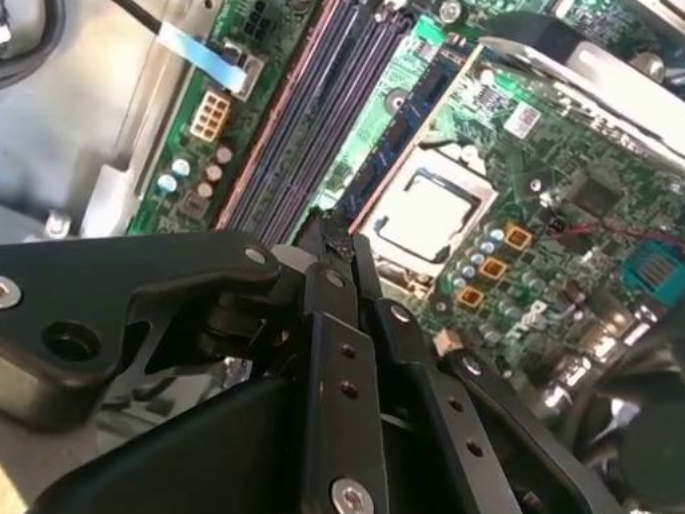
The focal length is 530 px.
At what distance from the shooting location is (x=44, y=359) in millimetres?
62

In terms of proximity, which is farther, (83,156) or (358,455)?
(83,156)

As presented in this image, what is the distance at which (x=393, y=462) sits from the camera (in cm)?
8.2

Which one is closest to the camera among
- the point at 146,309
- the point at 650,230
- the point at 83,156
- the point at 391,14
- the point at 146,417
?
the point at 146,309

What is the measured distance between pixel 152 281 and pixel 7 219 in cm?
19.2

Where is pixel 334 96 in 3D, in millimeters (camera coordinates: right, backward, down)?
(-3, -217, -65)

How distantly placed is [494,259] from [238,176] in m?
0.127

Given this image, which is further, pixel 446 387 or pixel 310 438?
pixel 446 387

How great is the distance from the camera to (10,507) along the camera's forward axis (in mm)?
56

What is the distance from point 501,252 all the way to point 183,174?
0.153 meters

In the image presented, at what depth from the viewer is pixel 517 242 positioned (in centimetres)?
25.4

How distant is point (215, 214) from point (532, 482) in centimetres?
17.8

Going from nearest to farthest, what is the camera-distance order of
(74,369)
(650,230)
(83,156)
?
(74,369) → (83,156) → (650,230)

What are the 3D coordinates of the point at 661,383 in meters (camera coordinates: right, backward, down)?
(0.127, -0.214, 0.051)

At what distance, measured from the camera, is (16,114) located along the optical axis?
23.1cm

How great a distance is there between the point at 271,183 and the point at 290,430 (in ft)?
0.541

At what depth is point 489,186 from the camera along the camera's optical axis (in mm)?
241

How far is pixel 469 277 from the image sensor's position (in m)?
0.262

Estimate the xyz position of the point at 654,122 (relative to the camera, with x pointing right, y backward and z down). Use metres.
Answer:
(0.094, -0.164, -0.041)

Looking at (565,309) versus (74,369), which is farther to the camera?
(565,309)

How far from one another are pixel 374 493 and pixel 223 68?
17.0cm

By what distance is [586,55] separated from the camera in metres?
0.156

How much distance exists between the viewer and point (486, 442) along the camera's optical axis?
8.7 cm
